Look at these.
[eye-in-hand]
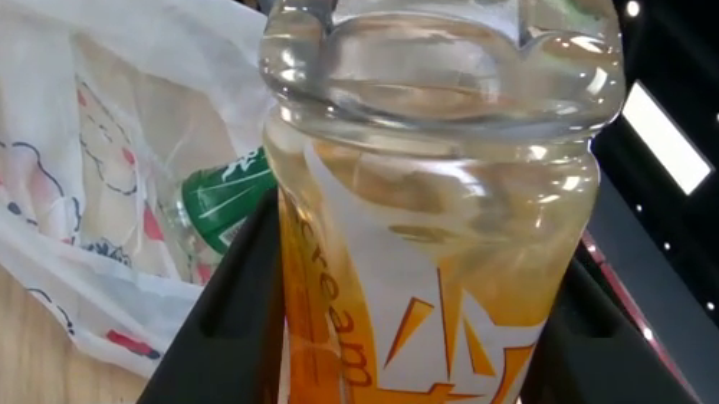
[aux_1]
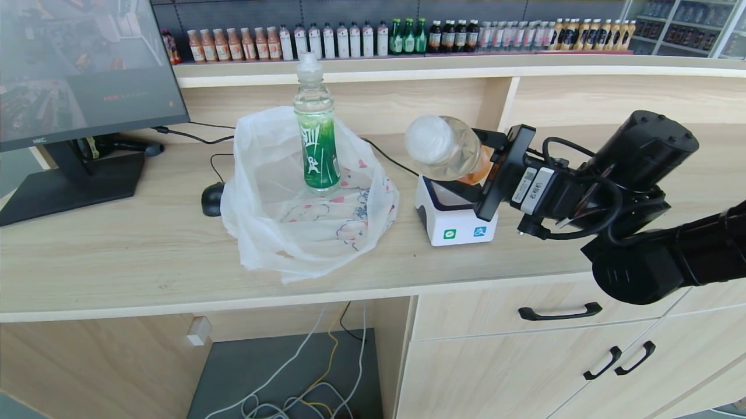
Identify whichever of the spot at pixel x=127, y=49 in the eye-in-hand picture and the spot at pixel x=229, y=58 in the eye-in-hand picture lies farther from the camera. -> spot at pixel x=229, y=58 in the eye-in-hand picture
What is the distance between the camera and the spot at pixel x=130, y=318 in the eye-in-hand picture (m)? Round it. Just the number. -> 0.22
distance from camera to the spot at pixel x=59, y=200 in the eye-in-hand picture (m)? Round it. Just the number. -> 0.24
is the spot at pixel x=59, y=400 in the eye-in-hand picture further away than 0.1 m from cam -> yes
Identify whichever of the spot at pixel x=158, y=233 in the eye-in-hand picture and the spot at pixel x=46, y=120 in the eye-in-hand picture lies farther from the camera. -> spot at pixel x=158, y=233 in the eye-in-hand picture
